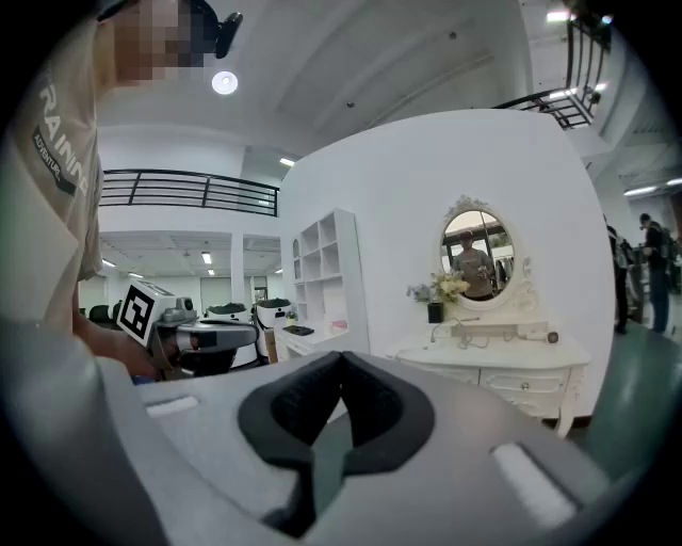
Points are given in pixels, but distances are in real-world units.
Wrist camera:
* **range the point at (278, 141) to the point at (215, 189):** 213.2 centimetres
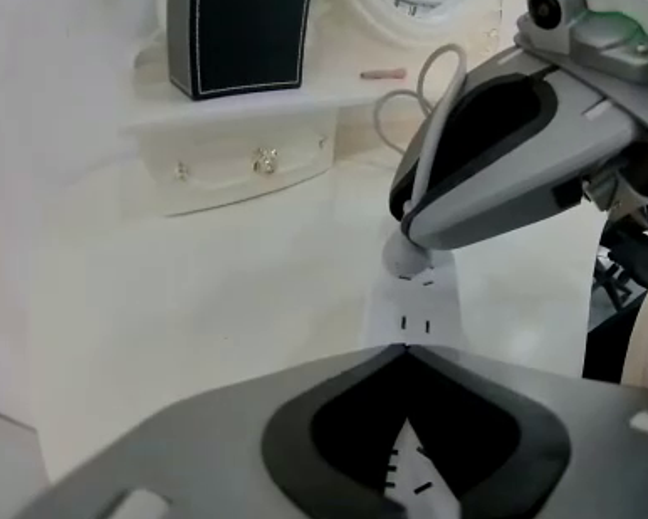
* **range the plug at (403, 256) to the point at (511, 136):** 7.7 centimetres
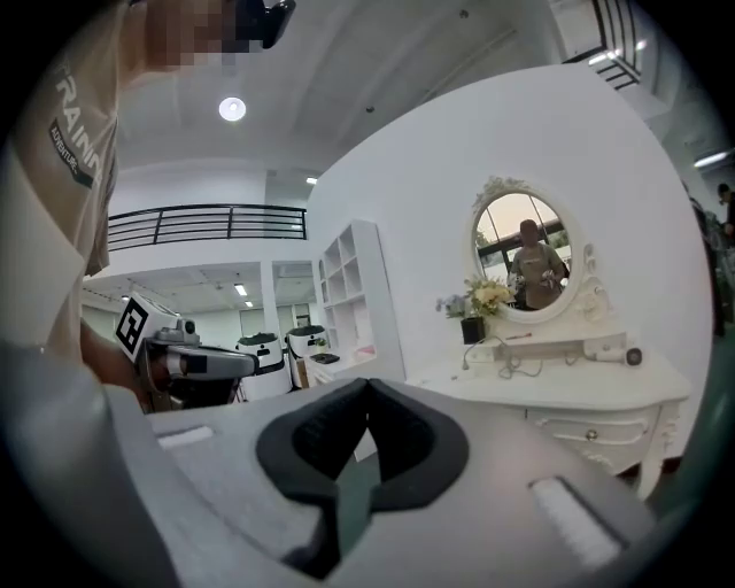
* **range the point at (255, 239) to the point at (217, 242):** 76.1 centimetres
